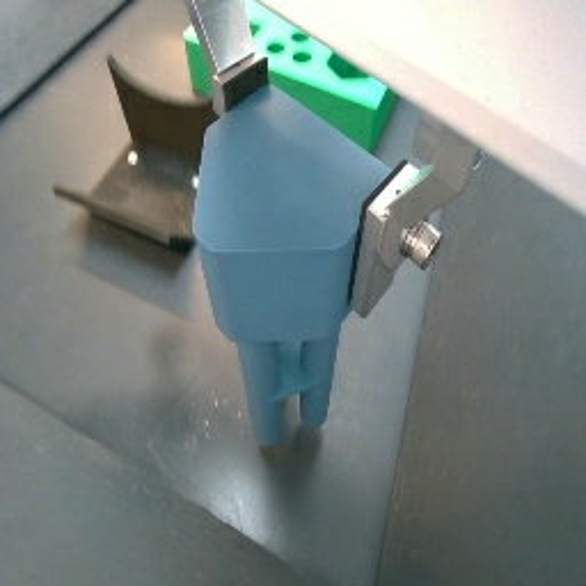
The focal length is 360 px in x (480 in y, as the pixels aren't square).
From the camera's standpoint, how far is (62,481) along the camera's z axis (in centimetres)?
20.8

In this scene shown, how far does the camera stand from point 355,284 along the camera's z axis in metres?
0.128

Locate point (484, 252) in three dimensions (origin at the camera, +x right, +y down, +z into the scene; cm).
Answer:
(15.0, -2.3, 26.9)

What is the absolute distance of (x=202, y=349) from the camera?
0.284 m

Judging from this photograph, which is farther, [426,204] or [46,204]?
[46,204]

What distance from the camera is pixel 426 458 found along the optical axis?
0.722 feet

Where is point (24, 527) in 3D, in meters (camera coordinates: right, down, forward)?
(-0.134, 0.090, 0.180)

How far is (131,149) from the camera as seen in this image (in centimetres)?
37.8

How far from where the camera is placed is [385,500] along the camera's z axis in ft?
0.766

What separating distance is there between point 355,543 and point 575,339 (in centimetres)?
15.3

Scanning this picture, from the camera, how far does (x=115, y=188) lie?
355mm

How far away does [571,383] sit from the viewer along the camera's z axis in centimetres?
18.0

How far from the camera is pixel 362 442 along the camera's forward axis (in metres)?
0.250

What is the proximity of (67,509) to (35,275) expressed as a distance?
190 millimetres

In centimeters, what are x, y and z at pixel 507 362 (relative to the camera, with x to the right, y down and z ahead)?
(13.2, 3.1, 21.2)

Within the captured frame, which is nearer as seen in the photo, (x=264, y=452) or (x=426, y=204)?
(x=426, y=204)

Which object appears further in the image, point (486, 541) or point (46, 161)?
point (46, 161)

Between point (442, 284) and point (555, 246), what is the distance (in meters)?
0.077

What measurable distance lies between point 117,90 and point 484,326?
0.361 meters

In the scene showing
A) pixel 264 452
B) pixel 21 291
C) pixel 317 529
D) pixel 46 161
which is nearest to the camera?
pixel 317 529

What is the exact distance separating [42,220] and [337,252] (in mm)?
351

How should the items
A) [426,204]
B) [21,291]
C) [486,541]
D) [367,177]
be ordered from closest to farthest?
[426,204] → [367,177] → [486,541] → [21,291]

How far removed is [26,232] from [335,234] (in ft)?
1.159
